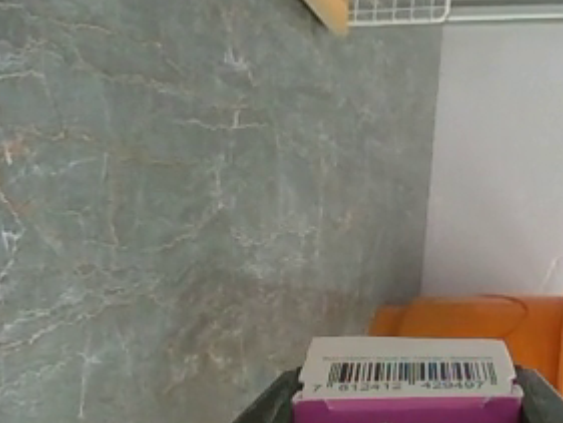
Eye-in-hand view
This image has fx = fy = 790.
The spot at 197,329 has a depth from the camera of 15.0 inches.
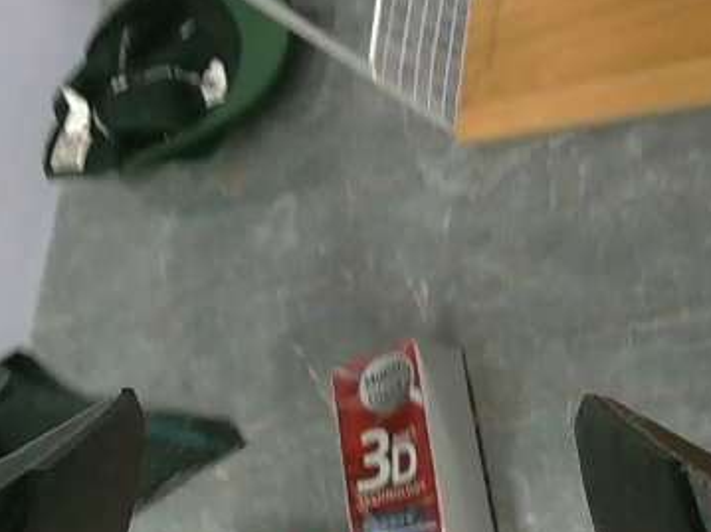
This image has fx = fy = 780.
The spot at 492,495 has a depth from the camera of 14.4 inches.
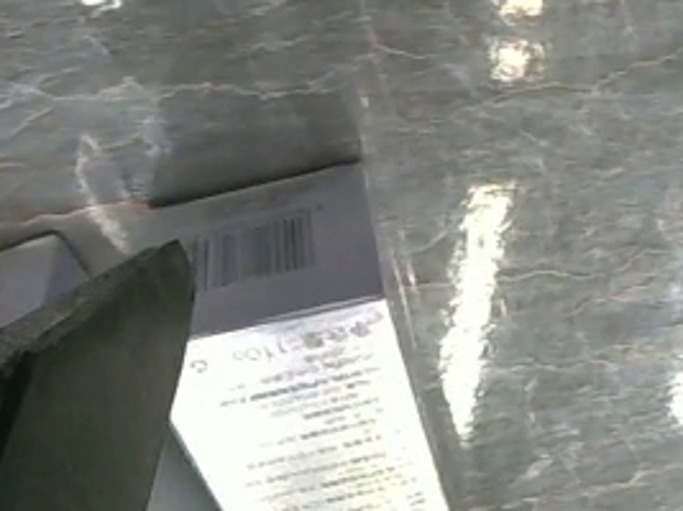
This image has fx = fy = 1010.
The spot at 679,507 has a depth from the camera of 11.7 inches.
